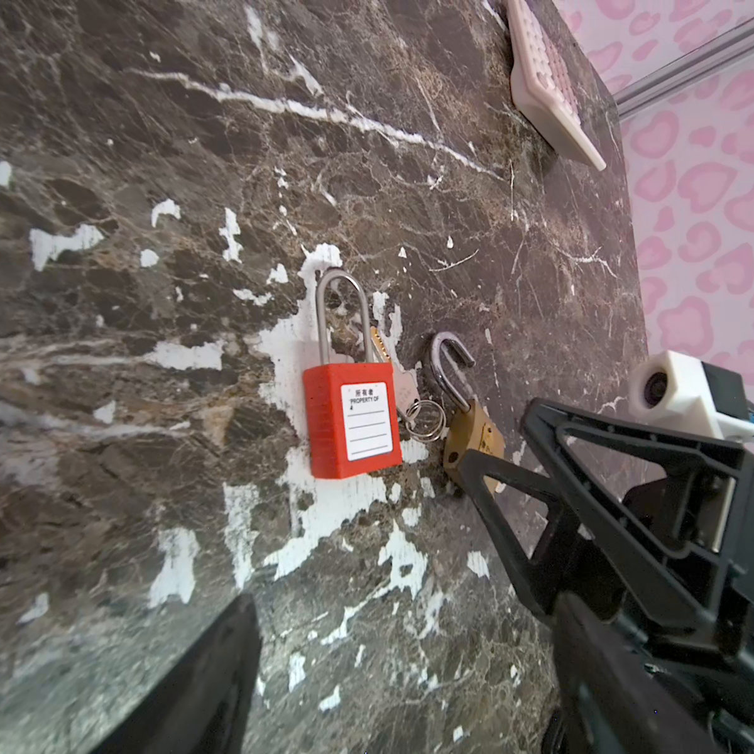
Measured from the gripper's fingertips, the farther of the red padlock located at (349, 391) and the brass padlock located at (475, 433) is the brass padlock.
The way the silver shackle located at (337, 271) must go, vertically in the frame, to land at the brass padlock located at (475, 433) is down.
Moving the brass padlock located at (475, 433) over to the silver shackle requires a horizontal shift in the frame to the left.
